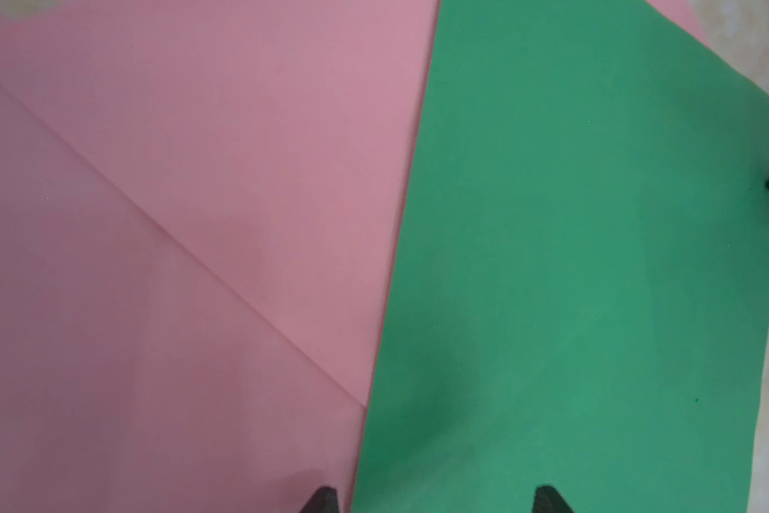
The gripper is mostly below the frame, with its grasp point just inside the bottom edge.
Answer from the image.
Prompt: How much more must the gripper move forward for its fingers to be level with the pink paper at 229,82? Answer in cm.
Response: 3.9 centimetres.

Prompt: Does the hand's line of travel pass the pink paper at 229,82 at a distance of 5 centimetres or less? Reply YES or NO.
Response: NO.

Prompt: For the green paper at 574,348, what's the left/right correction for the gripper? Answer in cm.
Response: Right by 4.6 centimetres.

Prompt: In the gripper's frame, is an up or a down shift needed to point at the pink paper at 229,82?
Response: Up.

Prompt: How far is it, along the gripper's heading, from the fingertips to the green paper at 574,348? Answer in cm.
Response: 4.6 centimetres.

